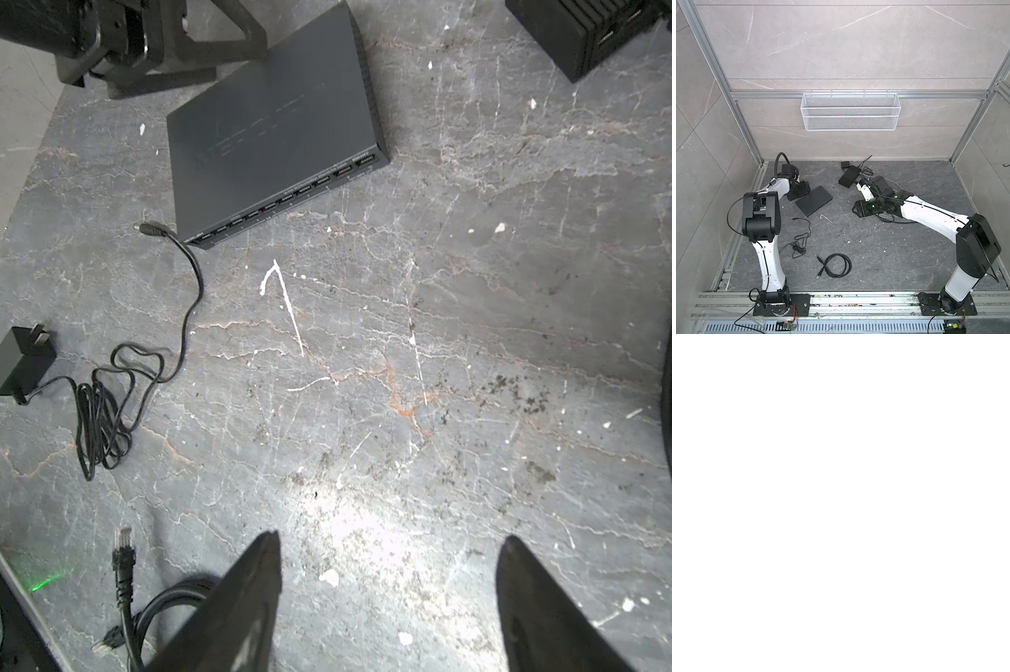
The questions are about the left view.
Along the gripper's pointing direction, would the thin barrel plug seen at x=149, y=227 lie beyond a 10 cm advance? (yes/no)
yes
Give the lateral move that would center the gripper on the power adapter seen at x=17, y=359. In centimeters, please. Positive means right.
-31.9
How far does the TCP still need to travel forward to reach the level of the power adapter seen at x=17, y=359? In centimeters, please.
22.6
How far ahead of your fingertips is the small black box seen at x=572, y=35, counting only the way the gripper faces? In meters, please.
0.163
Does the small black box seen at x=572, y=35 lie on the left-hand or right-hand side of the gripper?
right
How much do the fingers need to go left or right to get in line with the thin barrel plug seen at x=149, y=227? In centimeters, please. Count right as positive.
-19.9
